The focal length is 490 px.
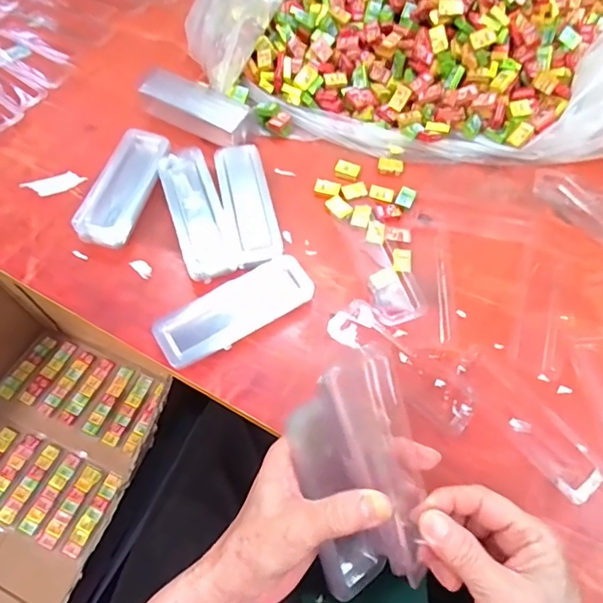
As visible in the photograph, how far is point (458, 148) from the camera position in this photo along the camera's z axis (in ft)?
1.781

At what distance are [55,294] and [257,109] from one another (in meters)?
0.293

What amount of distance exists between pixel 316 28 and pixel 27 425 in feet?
2.452

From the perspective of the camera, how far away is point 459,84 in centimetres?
54.7

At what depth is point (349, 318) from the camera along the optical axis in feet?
1.454

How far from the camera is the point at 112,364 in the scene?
2.832 feet

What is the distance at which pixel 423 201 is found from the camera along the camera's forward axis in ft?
1.698

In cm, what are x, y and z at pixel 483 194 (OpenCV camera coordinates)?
(19.5, -11.5, 52.7)

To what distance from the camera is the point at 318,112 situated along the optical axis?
0.564 meters

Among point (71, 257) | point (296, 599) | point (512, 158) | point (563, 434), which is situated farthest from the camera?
point (296, 599)

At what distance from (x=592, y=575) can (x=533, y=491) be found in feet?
0.214

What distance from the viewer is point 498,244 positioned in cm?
49.2

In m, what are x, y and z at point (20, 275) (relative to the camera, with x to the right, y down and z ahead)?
(-0.266, -0.024, 0.467)

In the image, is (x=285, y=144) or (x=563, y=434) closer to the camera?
(x=563, y=434)

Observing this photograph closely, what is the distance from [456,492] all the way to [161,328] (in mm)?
262

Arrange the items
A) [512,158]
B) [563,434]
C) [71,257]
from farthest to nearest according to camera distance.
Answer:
[512,158]
[71,257]
[563,434]

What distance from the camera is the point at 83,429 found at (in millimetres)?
798

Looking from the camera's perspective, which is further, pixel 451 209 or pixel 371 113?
pixel 371 113

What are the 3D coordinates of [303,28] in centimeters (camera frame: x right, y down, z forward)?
(0.3, -33.6, 60.7)

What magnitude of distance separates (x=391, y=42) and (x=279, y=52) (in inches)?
5.20

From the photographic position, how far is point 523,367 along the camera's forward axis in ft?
1.415

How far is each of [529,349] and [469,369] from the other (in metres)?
0.059

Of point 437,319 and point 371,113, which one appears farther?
point 371,113
